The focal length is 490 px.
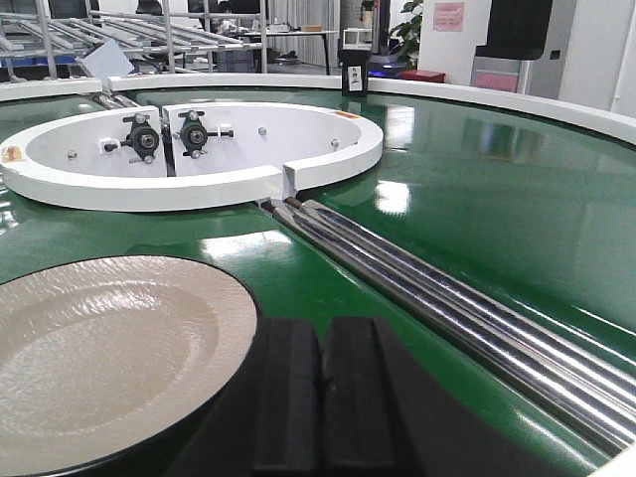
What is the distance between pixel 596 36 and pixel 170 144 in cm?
283.7

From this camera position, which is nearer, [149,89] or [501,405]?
[501,405]

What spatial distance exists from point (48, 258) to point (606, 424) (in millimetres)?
512

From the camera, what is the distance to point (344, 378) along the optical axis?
93 millimetres

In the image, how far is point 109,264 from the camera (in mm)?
406

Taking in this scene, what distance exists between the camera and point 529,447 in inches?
12.14

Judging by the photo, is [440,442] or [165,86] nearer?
[440,442]

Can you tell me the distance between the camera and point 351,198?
0.69 metres

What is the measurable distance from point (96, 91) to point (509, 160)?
116.0cm

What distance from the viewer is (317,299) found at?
44.4 centimetres

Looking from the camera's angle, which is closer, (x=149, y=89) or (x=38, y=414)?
(x=38, y=414)

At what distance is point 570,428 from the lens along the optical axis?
322 millimetres

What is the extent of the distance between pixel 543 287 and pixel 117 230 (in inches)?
18.16

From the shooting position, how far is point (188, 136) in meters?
1.08

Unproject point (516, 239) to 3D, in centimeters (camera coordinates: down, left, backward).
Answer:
(2.1, -22.8, -56.4)

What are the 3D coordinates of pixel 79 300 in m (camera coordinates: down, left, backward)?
(0.061, 0.181, -0.380)

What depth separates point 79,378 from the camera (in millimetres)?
320

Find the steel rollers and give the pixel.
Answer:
(447, 308)

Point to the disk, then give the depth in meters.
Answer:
[108,347], 0.345 meters
